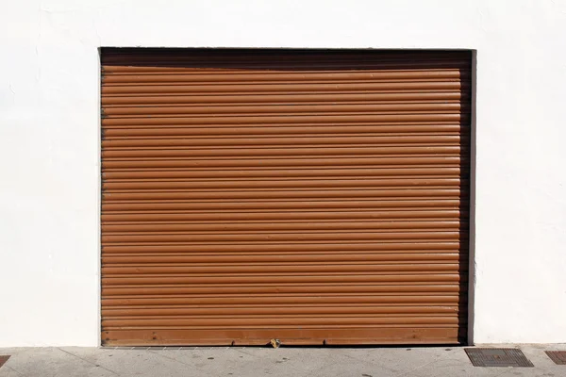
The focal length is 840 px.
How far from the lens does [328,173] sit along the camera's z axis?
8.02 metres

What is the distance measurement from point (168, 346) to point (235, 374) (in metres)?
1.14

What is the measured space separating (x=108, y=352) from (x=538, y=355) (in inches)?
156

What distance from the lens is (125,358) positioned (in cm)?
766

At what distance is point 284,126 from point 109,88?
1709mm

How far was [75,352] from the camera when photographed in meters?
7.79

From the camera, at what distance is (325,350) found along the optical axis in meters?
7.97

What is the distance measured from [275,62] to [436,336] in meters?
3.06

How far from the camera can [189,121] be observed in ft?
26.2

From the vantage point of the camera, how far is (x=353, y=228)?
26.4 feet

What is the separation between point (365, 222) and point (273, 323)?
1321 millimetres

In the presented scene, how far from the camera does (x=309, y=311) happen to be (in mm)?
8094

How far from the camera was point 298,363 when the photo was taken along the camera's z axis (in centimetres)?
752

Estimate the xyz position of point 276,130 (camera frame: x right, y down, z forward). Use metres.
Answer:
(-0.06, -0.56, 8.02)

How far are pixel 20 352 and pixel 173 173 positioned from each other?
218 centimetres

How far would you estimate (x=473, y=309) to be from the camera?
7.97 m

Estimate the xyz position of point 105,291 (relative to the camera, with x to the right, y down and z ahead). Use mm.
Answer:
(-1712, 995, 8062)

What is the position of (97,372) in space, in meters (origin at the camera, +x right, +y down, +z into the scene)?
(-1.60, 1.59, 7.23)
